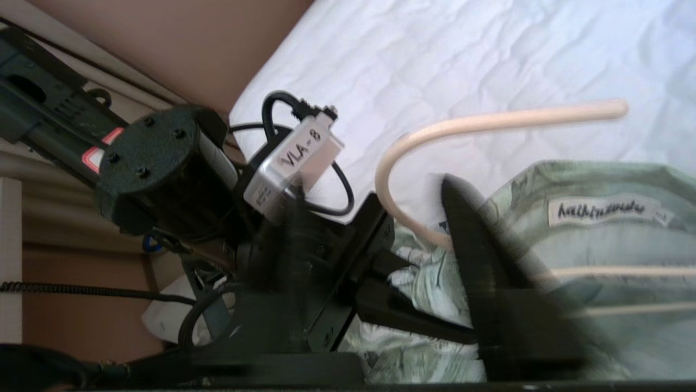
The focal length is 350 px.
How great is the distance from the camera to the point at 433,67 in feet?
1.889

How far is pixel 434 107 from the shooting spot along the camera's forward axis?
1.822ft

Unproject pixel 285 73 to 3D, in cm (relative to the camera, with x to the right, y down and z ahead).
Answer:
(-13.8, -27.0, 76.2)

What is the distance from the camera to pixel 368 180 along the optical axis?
576mm

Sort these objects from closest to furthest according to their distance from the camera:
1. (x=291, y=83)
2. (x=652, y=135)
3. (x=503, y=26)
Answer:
(x=652, y=135) < (x=503, y=26) < (x=291, y=83)

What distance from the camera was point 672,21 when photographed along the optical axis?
0.419 meters

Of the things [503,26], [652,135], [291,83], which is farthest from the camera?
[291,83]

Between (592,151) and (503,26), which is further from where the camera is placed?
(503,26)

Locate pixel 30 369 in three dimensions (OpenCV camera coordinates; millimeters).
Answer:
(-193, 104, 210)

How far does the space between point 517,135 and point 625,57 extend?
15.4cm

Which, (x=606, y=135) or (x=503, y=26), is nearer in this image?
(x=606, y=135)

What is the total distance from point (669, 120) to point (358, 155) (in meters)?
0.409

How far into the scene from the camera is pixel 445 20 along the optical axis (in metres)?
0.591

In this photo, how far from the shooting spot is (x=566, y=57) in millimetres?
470

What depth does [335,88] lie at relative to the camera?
0.679m

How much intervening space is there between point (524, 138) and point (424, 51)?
237 millimetres

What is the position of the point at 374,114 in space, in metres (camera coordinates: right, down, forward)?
(0.044, -0.144, 0.614)

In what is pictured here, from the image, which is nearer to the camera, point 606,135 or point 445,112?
point 606,135

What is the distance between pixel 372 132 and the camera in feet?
1.982

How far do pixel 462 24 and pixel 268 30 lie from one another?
1183 mm

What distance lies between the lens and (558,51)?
0.478 metres

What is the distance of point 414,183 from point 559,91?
0.229 m
